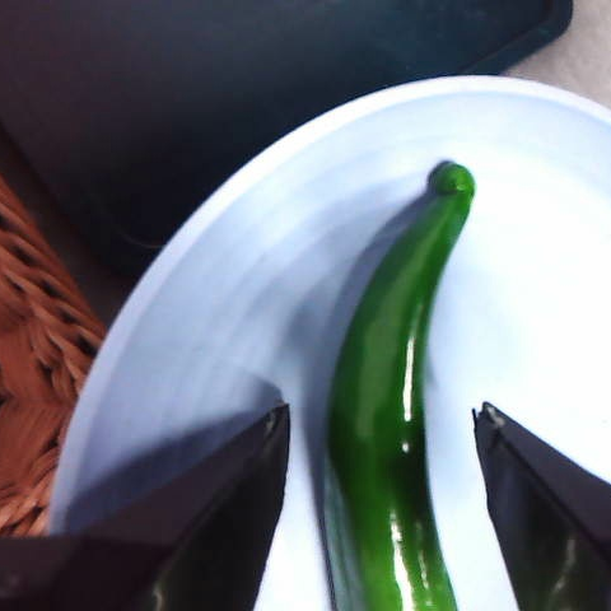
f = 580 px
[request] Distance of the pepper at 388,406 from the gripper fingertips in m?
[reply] Around 0.008 meters.
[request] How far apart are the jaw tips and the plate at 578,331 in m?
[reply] Around 0.088 meters.
